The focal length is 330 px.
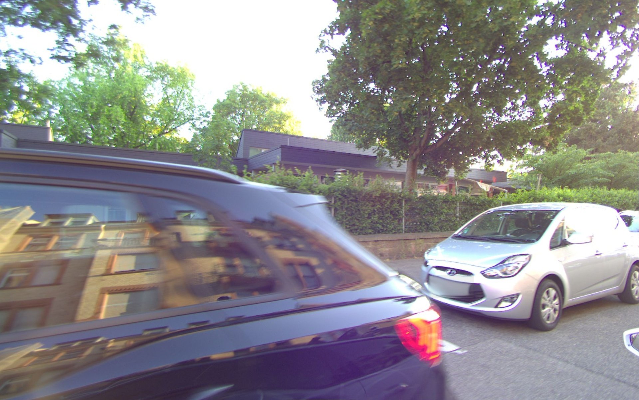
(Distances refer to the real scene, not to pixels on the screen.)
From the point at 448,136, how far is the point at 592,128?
3331cm

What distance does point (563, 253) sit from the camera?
173 inches

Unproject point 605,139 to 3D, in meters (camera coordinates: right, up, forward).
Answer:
(29.85, 6.32, 34.46)

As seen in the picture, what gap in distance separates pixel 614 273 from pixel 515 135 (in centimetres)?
763

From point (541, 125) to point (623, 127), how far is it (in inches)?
1449

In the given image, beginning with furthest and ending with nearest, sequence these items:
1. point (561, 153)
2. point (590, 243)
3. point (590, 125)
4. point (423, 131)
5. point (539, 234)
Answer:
point (590, 125) > point (561, 153) > point (423, 131) > point (590, 243) > point (539, 234)

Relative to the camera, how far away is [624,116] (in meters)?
35.4

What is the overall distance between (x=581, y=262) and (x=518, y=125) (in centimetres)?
847

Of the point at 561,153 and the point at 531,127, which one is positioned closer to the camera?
the point at 531,127

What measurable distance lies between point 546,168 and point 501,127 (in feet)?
41.1

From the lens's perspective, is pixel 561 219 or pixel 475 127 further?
pixel 475 127

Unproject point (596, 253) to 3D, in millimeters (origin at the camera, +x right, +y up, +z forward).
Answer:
(4004, -716, 4779)

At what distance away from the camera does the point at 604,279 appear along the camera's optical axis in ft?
16.5

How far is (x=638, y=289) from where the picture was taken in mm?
5663

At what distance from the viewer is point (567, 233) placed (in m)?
4.44

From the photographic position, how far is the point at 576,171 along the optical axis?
20.8 metres

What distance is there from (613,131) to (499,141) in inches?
1464

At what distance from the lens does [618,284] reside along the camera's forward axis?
521 cm

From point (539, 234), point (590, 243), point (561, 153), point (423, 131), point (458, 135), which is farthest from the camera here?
point (561, 153)

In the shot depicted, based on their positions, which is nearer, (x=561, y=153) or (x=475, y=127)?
(x=475, y=127)

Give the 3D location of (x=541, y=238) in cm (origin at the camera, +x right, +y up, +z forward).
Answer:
(293, -46, 437)

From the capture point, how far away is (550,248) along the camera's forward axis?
4.33 metres

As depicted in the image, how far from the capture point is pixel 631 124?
36348 mm
